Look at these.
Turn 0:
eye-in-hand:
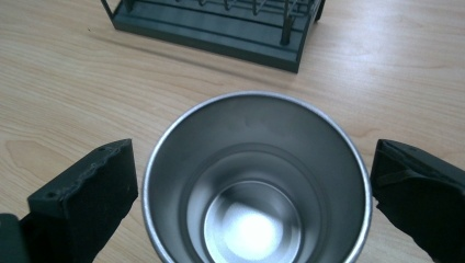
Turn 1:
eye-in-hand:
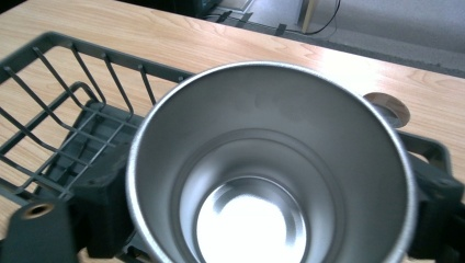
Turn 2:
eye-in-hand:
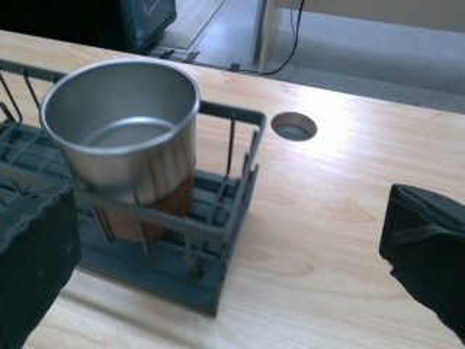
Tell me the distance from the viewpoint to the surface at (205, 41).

76.7 inches

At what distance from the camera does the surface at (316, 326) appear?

8.4 inches

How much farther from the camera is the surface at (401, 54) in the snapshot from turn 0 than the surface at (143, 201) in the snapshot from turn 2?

2.8 inches

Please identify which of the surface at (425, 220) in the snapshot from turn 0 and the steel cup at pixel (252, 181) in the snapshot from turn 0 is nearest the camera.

the surface at (425, 220) in the snapshot from turn 0

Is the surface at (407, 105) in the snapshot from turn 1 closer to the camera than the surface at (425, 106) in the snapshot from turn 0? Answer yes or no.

no

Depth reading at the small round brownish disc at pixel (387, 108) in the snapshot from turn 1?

10.5 inches

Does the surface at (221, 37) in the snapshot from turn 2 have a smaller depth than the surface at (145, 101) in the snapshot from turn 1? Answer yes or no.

no

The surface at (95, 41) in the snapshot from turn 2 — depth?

51.7 inches

